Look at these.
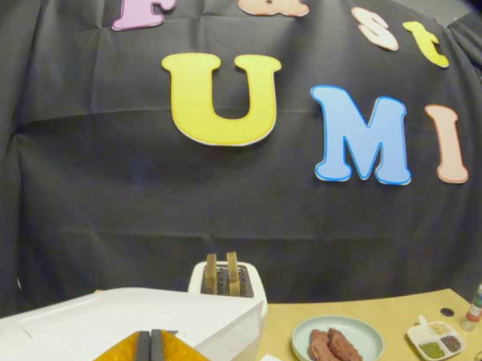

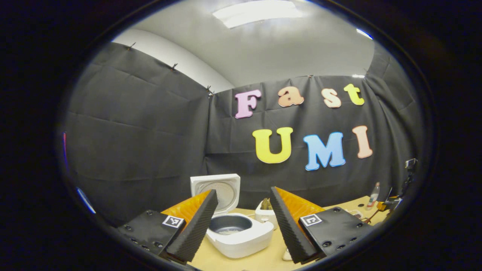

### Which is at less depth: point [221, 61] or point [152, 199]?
point [152, 199]

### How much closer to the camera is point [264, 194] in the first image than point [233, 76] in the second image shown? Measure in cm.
211.1

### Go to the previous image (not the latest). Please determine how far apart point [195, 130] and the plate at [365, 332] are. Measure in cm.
72.5

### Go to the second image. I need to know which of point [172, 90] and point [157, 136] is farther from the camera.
point [172, 90]

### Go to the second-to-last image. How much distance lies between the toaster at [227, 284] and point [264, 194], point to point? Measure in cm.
34.8

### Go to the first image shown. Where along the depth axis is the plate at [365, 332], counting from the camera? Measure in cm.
51.7

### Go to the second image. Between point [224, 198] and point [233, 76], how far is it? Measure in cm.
319.6

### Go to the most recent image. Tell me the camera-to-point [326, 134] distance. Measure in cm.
78.2

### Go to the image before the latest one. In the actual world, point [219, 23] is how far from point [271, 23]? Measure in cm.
16.4

